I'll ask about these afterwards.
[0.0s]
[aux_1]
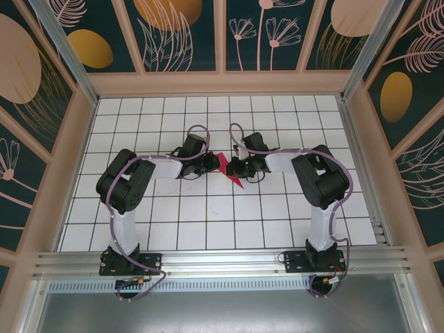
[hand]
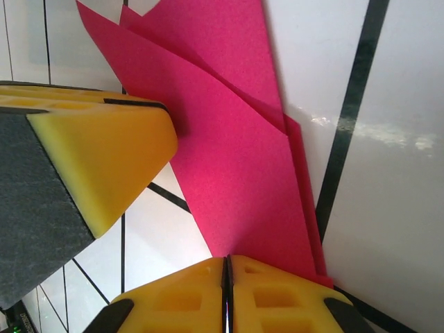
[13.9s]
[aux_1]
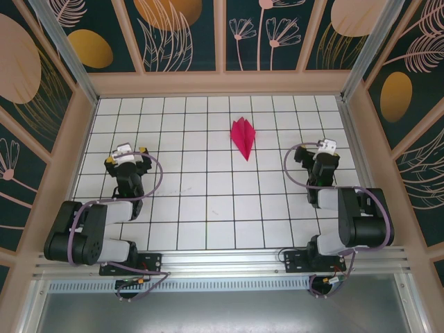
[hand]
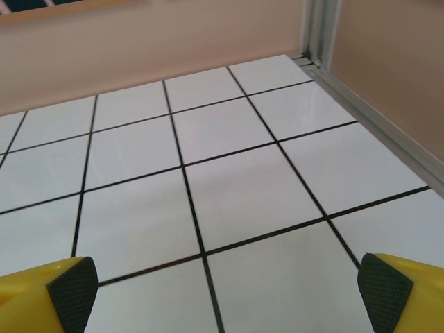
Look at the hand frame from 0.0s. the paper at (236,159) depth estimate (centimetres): 8.5
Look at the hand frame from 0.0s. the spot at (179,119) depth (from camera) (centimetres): 9.7
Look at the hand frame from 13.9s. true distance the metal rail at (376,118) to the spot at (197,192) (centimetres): 21.2
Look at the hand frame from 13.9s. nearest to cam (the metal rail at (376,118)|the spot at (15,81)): metal rail at (376,118)
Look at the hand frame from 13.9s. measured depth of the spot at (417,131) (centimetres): 28.8
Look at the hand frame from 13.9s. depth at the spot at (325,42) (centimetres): 42.3
